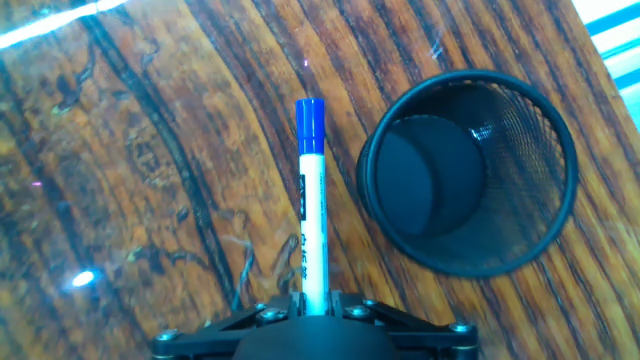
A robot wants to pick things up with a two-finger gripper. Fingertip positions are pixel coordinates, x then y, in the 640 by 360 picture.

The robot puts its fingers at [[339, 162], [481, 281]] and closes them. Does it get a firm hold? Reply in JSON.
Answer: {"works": true}

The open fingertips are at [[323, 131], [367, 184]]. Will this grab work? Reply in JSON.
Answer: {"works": false, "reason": "finger_hits_object"}

